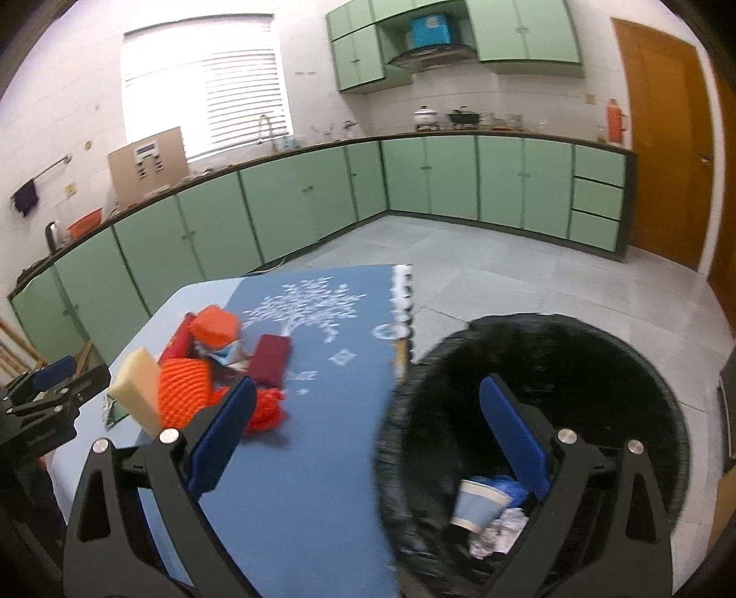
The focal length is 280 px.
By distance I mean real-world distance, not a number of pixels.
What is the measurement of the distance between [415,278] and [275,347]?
1228mm

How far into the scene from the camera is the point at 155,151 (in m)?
1.17

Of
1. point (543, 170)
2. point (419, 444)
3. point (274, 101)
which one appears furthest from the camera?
point (274, 101)

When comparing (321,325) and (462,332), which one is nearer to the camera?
(462,332)

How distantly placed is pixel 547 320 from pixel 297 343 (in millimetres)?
326

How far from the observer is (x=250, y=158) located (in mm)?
1949

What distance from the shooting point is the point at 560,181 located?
139.8cm

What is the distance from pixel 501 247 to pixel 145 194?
90.99 inches

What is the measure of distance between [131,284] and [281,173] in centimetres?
119.0

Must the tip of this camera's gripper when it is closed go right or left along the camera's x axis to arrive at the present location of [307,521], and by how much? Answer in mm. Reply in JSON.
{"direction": "left", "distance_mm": 50}

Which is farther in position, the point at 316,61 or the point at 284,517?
the point at 316,61

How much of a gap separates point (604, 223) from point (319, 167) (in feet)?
6.67

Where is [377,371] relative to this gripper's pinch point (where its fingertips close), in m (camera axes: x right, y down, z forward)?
(0.008, 0.041, 0.176)

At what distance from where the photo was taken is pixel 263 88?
1763mm

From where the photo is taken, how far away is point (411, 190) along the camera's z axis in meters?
2.30

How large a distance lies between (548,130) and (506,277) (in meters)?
1.44

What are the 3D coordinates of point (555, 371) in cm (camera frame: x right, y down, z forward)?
(23.9, 9.1, 29.6)

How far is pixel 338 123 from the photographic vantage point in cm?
241.3

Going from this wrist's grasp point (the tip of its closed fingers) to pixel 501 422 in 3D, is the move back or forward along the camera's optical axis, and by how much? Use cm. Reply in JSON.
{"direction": "back", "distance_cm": 4.3}

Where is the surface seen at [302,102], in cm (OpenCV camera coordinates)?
(-61.7, -183.0, 207.4)

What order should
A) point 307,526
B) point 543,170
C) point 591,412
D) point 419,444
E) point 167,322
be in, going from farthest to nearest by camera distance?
point 543,170 > point 167,322 > point 591,412 > point 419,444 > point 307,526

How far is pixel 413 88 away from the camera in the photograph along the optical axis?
2172 mm

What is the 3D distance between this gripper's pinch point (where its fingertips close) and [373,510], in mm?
135

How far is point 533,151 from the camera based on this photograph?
1427 millimetres

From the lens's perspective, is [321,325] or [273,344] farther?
[321,325]

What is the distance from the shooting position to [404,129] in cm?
250.8

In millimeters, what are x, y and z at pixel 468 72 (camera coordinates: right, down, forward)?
(866, -2002, 1752)
